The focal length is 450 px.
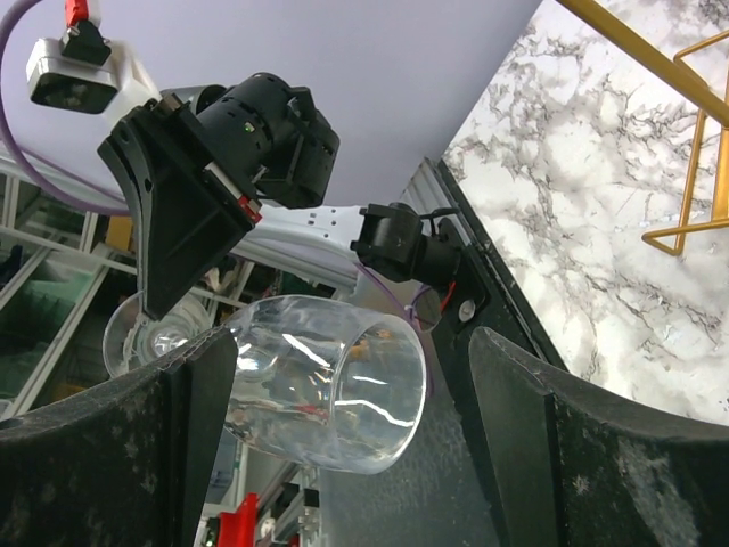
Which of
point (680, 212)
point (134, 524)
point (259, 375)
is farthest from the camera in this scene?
point (680, 212)

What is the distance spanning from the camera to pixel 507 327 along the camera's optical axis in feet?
1.625

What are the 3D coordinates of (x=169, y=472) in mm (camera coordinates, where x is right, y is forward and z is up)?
(-45, 100, -44)

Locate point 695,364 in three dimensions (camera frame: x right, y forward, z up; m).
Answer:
(0.230, 0.310, -0.061)

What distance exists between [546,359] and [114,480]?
16.49 inches

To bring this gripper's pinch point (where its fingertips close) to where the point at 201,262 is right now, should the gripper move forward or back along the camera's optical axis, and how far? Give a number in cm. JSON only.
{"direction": "forward", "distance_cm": 14.1}

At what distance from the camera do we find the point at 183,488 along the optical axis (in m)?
0.107

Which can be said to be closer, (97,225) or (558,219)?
(558,219)

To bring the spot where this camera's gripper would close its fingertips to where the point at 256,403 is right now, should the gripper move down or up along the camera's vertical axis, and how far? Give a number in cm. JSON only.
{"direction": "down", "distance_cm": 3.0}

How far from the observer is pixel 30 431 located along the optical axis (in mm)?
65

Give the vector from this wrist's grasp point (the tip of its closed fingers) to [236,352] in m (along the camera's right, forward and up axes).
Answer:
(-0.038, -0.001, -0.006)

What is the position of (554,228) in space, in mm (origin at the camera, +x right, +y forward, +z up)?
(201, 479, 52)

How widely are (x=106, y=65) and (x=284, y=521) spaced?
0.804m

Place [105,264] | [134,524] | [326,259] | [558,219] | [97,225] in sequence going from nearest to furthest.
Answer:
[134,524], [558,219], [326,259], [97,225], [105,264]

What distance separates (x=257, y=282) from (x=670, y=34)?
103.05 inches

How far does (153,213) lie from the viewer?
0.890 feet

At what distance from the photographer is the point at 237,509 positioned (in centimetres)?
100.5

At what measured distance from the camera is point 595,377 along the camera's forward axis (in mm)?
377

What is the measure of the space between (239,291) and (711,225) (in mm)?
2594

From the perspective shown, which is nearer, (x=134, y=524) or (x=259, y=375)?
(x=134, y=524)

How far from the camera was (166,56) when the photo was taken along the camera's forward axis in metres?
0.685

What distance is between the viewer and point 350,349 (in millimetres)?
170

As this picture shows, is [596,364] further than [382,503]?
No

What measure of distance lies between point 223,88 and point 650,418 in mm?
386

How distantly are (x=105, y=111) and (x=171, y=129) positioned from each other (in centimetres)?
5.5

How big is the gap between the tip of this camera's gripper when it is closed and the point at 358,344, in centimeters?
2.4

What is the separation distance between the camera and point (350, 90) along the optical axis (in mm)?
747
